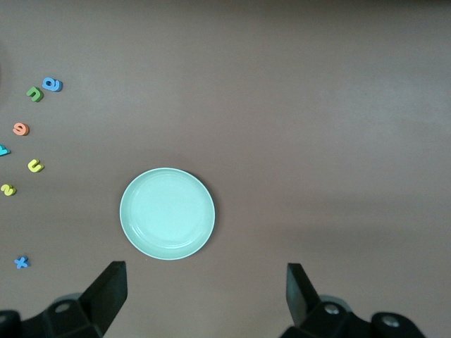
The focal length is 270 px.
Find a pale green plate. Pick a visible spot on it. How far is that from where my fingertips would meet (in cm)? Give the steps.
Where the fingertips would meet: at (209, 269), depth: about 16.4 cm
Pale green plate: at (168, 213), depth: about 58.6 cm
Forward = object depth - fingertip depth = 58.6 - 16.4 = 42.2 cm
Right of the fingertips: about -11.6 cm
Down from the fingertips: about 3.2 cm
Distance = sqrt(forward^2 + right^2 + down^2) = sqrt(42.2^2 + (-11.6)^2 + 3.2^2) = 43.9 cm
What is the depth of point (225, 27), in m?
0.54
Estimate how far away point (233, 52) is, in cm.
54.4
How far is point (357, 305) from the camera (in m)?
0.61
